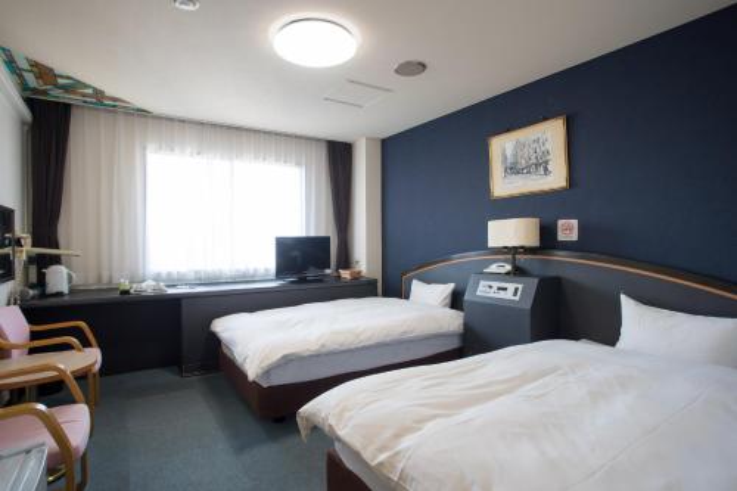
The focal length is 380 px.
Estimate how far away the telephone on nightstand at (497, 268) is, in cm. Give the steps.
Edge pixels: (483, 269), (511, 269)
True size ~ 23.8 cm
Size in pixels = 511 - 483 = 28 px
Distance from the camera = focal length * true size / size in pixels = 380 * 23.8 / 28 = 323.0 cm
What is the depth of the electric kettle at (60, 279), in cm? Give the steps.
Edge pixels: (58, 264), (58, 294)
True size ~ 25.6 cm
Size in pixels = 294 - 264 = 30 px
Distance from the camera = focal length * true size / size in pixels = 380 * 25.6 / 30 = 324.3 cm
